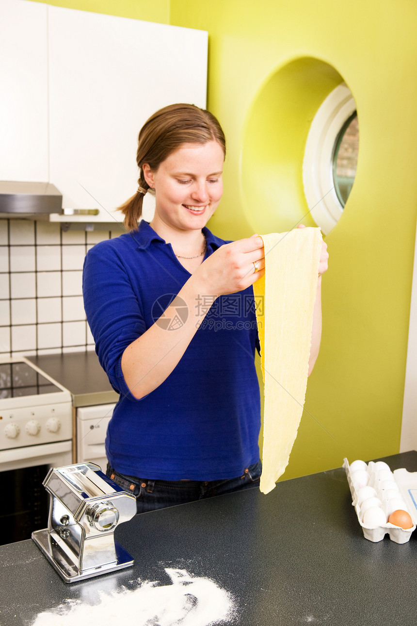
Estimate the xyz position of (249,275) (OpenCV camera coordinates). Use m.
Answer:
(0.06, -0.05, 0.77)

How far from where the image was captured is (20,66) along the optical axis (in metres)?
1.73

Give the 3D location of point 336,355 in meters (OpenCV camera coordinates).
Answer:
(0.35, 0.12, 1.47)

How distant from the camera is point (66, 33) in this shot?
178 centimetres

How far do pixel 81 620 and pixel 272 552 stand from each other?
0.27 meters

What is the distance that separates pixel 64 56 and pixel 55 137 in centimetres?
26

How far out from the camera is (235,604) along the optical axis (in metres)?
0.64

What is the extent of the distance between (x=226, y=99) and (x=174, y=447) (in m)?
1.42

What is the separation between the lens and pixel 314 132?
172 cm

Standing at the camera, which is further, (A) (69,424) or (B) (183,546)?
(A) (69,424)

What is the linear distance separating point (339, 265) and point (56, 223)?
1.25 m

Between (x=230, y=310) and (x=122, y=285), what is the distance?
0.24 m

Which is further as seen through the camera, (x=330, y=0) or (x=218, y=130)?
(x=330, y=0)

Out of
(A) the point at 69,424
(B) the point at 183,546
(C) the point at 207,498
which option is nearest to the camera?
(B) the point at 183,546

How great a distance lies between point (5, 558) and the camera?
0.73m

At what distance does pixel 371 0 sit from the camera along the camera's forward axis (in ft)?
4.30

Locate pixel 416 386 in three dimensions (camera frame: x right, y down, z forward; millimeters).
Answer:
(482, 171, 1262)

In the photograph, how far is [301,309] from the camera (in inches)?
33.6

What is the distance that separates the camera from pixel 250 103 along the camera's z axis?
5.94 feet

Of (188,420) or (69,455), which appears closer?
(188,420)

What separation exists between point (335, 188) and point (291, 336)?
99 cm

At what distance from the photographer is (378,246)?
1.33 metres

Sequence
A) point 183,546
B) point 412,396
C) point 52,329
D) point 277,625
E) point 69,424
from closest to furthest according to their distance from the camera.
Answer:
point 277,625 < point 183,546 < point 412,396 < point 69,424 < point 52,329
